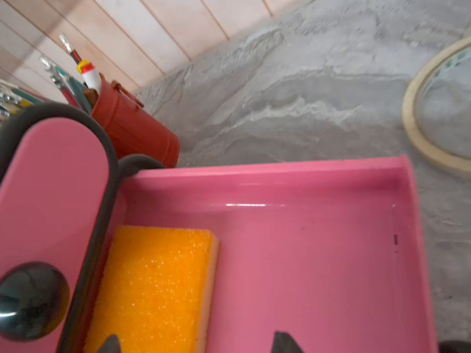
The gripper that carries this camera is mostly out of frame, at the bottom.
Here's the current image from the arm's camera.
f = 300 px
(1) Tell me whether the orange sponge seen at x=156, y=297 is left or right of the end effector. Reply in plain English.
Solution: Measured against the claw, the orange sponge seen at x=156, y=297 lies left.
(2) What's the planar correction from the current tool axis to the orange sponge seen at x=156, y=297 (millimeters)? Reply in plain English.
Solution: To line the gripper up with the orange sponge seen at x=156, y=297 in its own frame, it should move 27 mm to the left and 48 mm down.
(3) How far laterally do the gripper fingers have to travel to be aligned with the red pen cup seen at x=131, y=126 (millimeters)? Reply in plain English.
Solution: To line the gripper up with the red pen cup seen at x=131, y=126, it needs to move 77 mm to the left.
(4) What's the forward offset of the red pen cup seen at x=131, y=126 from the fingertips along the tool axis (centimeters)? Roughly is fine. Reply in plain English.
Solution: The gripper's remaining advance to be level with the red pen cup seen at x=131, y=126 is 25 cm.
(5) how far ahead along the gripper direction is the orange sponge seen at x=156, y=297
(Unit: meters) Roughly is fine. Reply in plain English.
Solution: To be level with the orange sponge seen at x=156, y=297, the gripper must still advance 0.07 m.
